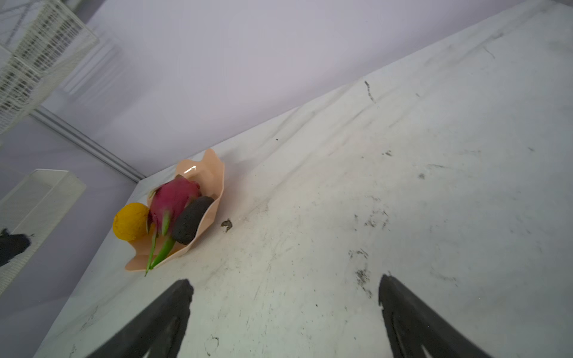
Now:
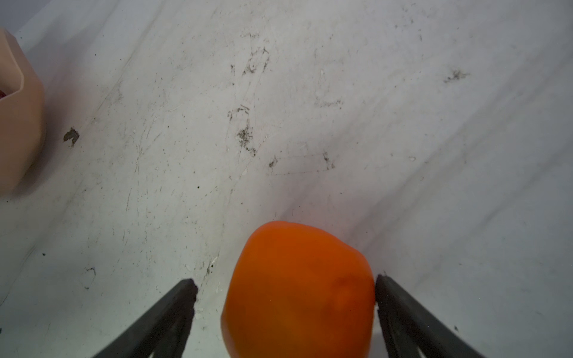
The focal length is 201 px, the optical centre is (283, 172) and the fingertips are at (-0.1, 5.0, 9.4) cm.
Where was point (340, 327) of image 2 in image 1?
out of view
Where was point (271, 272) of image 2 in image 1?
out of view
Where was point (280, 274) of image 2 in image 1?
out of view
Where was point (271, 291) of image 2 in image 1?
out of view
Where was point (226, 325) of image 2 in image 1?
out of view
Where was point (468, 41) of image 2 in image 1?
out of view
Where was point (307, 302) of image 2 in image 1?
out of view
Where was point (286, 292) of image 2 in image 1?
out of view
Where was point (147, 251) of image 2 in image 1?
[264, 345]
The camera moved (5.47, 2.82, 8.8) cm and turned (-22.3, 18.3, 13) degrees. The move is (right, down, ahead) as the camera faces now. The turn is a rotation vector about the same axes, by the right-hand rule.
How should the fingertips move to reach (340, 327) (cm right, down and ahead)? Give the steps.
Match in image 1: out of view, so can't triangulate
Depth by eye: about 7.9 cm
Right of the camera: about 2.3 cm
Down from the camera: about 5.7 cm
Offset = (right, down, depth) - fingertips = (2.3, 5.7, 7.9) - (-0.1, 5.0, 9.4) = (2.4, 0.7, -1.5) cm
Between the fingers? maybe
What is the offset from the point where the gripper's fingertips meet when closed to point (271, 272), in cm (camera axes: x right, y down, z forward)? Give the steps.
Match in image 1: out of view, so can't triangulate
Depth by eye: about 8.7 cm
Right of the camera: about -0.5 cm
Down from the camera: about 4.0 cm
Offset = (right, down, depth) - fingertips = (-0.5, 4.0, 8.7) - (-0.1, 5.0, 9.4) = (-0.4, -1.0, -0.7) cm
Between the fingers? maybe
